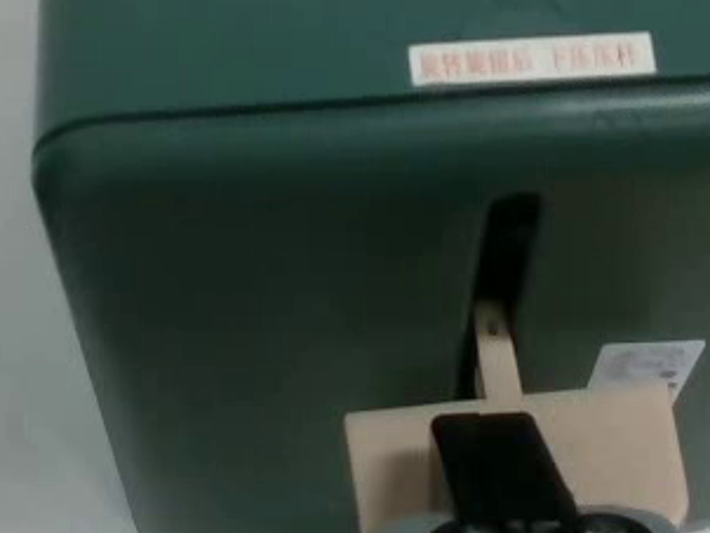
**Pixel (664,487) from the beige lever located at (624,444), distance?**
0.8 cm

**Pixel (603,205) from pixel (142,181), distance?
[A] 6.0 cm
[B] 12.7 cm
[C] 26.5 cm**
A

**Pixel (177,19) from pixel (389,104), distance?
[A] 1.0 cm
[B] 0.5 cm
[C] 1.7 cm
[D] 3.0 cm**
D

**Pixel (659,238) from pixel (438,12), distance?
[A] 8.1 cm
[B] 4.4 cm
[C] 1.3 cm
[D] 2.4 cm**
B

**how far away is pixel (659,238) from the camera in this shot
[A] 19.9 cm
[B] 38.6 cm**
A

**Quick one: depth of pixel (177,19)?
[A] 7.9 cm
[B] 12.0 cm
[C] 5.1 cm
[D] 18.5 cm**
D

